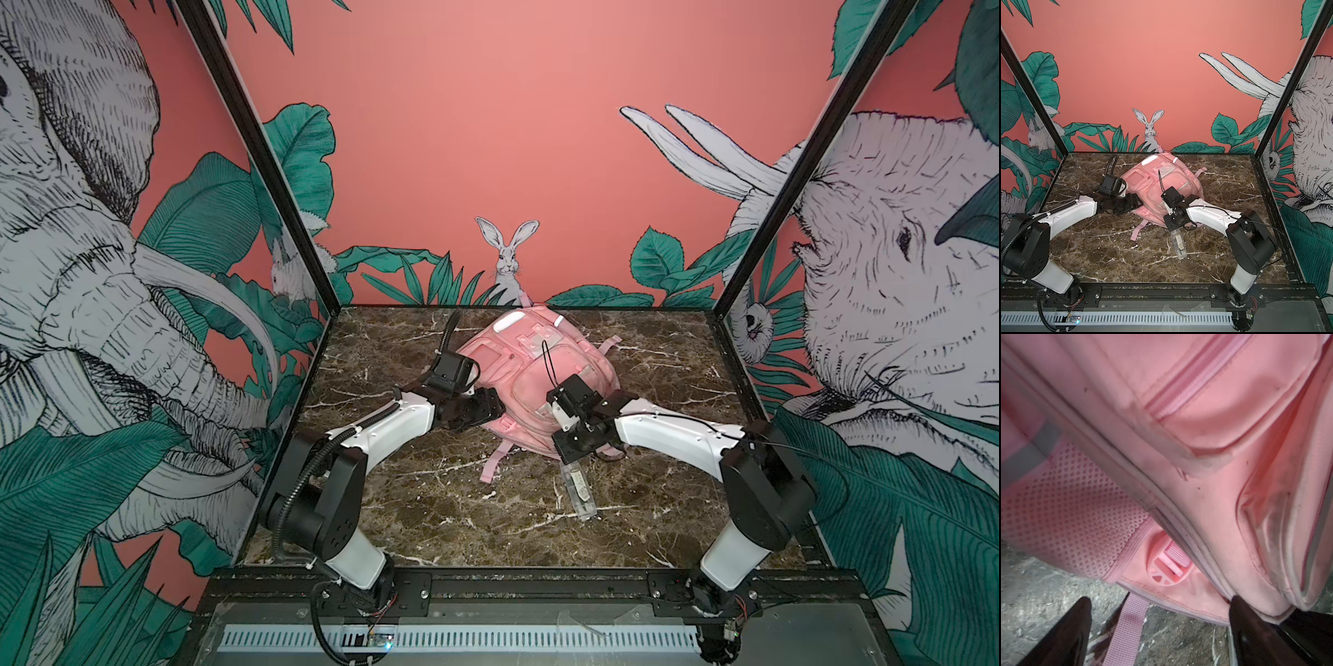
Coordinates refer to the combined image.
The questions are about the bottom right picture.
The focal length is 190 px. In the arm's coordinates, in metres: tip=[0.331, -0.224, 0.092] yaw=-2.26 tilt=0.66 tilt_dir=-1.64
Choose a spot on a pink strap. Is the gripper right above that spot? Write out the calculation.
Pink strap: pixel (1127, 627)
Going straight down, the gripper lands at: (1125, 574)
Error right in the picture ≈ 0.015 m
Error up in the picture ≈ -0.064 m
Picture right, in the arm's axes = (cos(yaw), sin(yaw)) = (cos(-2.26), sin(-2.26)) = (-0.636, -0.772)
Picture up, in the arm's axes = (-sin(yaw), cos(yaw)) = (0.772, -0.636)
Move = error right × picture right + error up × picture up = 0.015 × (-0.636, -0.772) + (-0.064) × (0.772, -0.636) = (-0.059, 0.029) m
Goal = tip + move = (0.331, -0.224) + (-0.059, 0.029) = (0.272, -0.195) m
Length of the move = √((-0.059)² + 0.029²) = 0.066 m
Lined up (within 0.02 m)? 0.066 ≥ 0.02, so no
